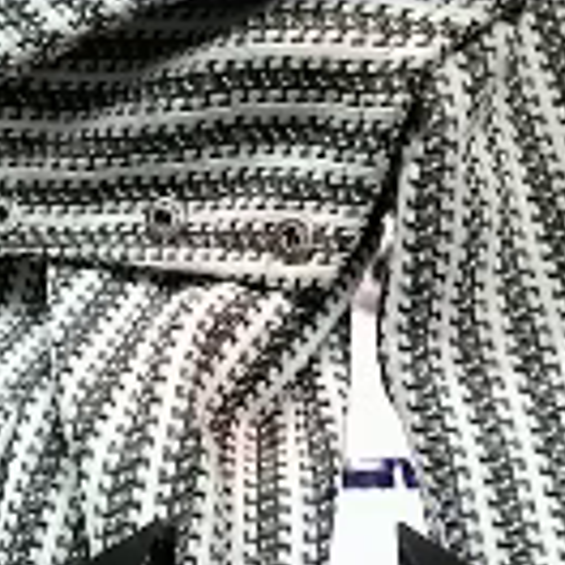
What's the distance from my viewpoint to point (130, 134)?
It's about 27.6 cm away.
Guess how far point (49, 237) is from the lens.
The camera is 28.5 cm from point (49, 237).
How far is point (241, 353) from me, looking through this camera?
Roughly 26.8 cm.
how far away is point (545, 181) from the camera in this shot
Around 28.2 cm.
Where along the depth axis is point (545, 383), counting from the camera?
Close to 27.4 cm.
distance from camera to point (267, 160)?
I'd estimate 27.7 cm.
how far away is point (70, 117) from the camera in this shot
It's 27.6 cm away.
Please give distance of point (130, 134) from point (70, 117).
I'd say 1.7 cm.
